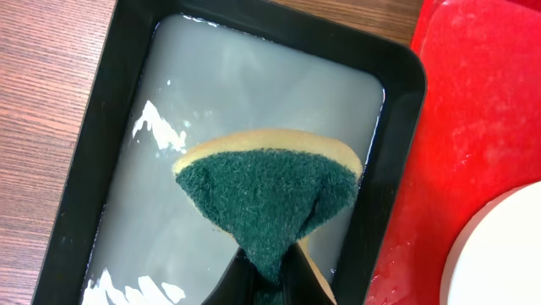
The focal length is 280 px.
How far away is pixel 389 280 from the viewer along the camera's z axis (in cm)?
20.5

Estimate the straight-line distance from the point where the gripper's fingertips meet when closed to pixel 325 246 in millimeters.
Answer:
118

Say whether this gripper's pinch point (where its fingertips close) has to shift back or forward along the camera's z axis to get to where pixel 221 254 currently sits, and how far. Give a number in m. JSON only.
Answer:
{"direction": "forward", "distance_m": 0.103}

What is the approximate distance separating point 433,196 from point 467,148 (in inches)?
1.76

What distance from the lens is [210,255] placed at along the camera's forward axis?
0.649 feet

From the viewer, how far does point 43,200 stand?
193 millimetres

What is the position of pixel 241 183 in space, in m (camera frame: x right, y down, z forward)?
(-0.008, 0.008, 0.074)

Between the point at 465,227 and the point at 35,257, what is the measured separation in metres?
0.317

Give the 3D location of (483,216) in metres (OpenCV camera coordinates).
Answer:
(0.159, 0.047, 0.203)

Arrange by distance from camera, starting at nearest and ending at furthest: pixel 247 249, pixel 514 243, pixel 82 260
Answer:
1. pixel 247 249
2. pixel 82 260
3. pixel 514 243

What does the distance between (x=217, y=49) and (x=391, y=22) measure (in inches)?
5.15

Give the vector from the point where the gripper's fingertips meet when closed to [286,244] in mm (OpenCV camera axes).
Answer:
(5, -9, -21)

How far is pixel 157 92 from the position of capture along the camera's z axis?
0.193 m

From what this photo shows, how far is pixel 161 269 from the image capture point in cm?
19.6

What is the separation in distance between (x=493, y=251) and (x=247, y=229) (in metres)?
0.221

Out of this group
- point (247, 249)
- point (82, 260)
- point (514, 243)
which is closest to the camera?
point (247, 249)

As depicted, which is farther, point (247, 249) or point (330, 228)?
point (330, 228)

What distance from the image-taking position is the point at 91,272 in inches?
7.60

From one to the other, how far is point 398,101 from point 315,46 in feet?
0.221

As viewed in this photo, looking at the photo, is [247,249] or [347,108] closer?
[247,249]

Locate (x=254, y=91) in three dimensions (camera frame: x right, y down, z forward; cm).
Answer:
(-1.2, -4.4, 19.6)

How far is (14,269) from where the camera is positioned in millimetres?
193

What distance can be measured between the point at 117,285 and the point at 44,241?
2.36 inches

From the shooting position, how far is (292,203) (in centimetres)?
7.3

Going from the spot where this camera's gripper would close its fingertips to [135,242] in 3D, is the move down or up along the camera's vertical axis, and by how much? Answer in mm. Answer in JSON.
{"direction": "down", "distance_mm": 30}

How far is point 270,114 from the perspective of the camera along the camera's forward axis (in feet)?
0.647

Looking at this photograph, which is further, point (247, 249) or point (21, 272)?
point (21, 272)
